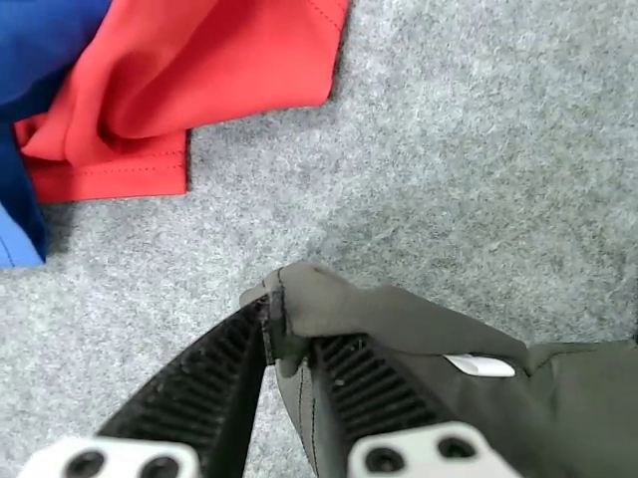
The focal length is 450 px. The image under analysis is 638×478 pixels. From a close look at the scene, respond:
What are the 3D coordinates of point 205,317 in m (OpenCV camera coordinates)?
(-0.045, 0.037, 0.202)

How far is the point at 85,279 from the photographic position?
20.1 cm

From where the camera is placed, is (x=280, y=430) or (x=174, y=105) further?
(x=280, y=430)

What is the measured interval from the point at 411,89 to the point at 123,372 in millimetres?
177

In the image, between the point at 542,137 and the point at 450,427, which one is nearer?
the point at 450,427

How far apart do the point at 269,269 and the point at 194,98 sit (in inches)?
3.02

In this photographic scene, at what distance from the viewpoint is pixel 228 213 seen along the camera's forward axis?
19.4 centimetres

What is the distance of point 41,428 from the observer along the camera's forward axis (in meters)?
0.214

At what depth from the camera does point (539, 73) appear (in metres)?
0.182

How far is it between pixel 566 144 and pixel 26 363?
0.837 ft

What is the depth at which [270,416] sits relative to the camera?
0.208m

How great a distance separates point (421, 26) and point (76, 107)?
5.14 inches

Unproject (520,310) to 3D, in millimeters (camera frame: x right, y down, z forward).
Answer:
(93, 33, 196)

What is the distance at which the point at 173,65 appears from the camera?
156 millimetres

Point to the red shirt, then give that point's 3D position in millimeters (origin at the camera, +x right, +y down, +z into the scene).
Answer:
(200,70), at (-38, -58, 162)

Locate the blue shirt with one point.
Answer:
(40, 41)

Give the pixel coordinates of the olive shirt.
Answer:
(399,319)

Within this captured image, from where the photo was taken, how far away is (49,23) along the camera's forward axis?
0.122 metres

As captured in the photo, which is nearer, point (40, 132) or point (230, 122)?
point (40, 132)

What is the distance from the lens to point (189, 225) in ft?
0.642
